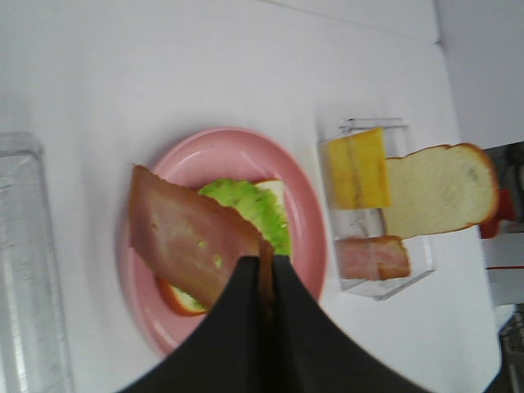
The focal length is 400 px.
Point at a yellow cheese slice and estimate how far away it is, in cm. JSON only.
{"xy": [357, 155], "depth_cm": 43.1}
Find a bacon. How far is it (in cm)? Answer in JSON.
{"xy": [373, 258], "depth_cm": 42.6}
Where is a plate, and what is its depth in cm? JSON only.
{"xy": [237, 153], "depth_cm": 38.0}
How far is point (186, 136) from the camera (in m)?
0.359
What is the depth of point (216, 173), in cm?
36.6
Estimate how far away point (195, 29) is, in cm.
38.2
